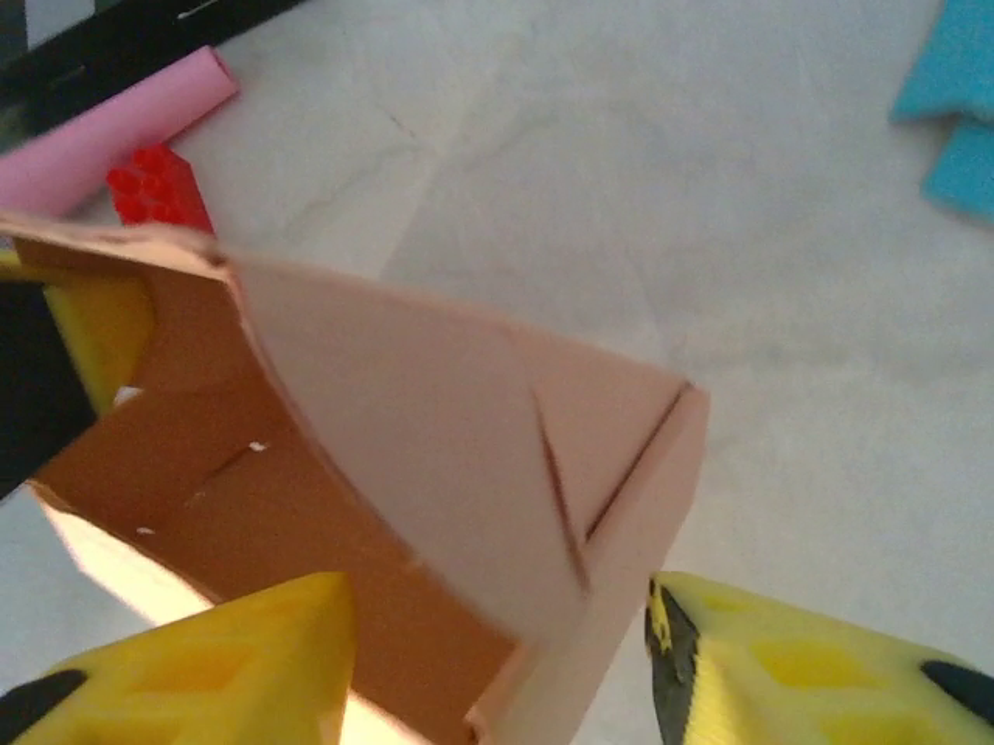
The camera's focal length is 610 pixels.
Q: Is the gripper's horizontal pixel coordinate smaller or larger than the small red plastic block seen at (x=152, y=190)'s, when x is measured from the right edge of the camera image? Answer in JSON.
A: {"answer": "smaller"}
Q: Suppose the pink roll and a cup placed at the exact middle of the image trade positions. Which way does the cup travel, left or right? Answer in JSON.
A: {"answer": "left"}
